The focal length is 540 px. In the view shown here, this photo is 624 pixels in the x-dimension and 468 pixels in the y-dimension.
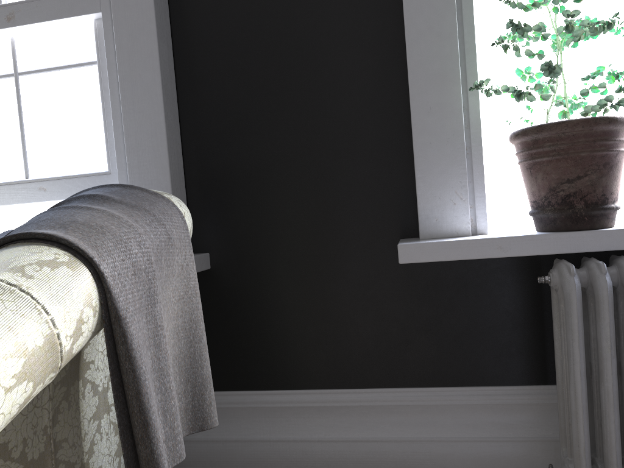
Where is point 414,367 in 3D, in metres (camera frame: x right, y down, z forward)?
(0.40, 0.48, 2.11)

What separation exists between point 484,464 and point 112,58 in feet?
7.00

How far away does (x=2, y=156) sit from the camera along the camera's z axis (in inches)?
92.8

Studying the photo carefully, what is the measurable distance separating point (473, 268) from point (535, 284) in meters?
0.23

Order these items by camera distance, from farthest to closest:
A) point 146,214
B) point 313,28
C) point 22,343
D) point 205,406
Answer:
point 313,28
point 205,406
point 146,214
point 22,343

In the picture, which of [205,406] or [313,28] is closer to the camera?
[205,406]

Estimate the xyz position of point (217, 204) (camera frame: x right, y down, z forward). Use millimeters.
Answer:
(-389, -166, 2218)

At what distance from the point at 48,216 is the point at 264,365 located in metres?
1.39

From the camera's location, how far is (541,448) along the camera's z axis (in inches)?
78.9

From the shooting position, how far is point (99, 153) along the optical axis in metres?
2.27

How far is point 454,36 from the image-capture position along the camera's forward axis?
187 centimetres

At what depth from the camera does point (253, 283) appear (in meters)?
2.21

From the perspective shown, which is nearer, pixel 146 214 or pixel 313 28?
pixel 146 214

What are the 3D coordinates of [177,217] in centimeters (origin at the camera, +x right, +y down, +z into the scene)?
(-30, -6, 119)

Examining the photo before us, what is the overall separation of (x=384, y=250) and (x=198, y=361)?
42.4 inches

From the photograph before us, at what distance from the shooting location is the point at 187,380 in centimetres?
118

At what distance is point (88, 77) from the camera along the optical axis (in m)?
2.26

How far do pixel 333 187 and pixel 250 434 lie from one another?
1.07 meters

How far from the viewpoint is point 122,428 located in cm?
88

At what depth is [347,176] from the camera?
211 centimetres

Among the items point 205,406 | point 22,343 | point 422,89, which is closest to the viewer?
point 22,343

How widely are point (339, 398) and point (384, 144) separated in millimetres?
1015

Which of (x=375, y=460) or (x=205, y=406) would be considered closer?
(x=205, y=406)
